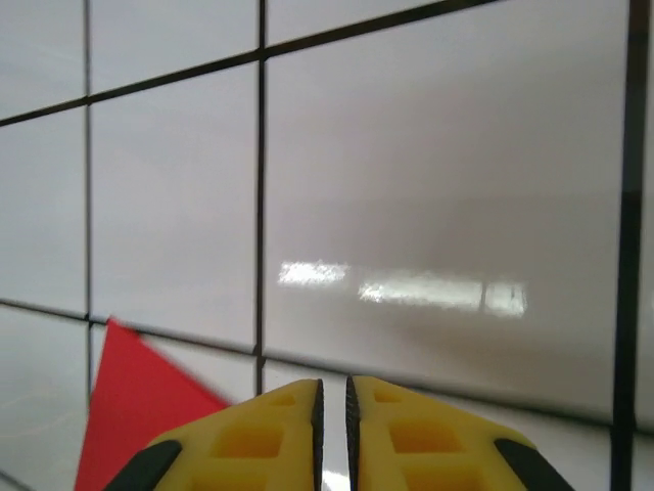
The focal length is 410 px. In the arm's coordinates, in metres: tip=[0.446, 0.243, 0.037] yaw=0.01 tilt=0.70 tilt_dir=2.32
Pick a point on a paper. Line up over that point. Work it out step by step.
Paper: at (133, 419)
Going straight down, the gripper lands at: (378, 372)
Gap right in the image: about -0.113 m
Gap up in the image: about -0.033 m
Image right, in the arm's axes = (cos(yaw), sin(yaw)) = (cos(0.01), sin(0.01)) = (1.000, 0.010)
Image up, in the arm's axes = (-sin(yaw), cos(yaw)) = (-0.010, 1.000)
Move = gap right * image right + gap up * image up = -0.113 * (1.000, 0.010) + (-0.033) * (-0.010, 1.000) = (-0.113, -0.034) m
Goal = tip + move = (0.446, 0.243) + (-0.113, -0.034) = (0.333, 0.209) m
Length of the move = sqrt((-0.113)^2 + (-0.034)^2) = 0.118 m
Lined up to begin with (within 0.02 m)? 0.118 >= 0.02, so no
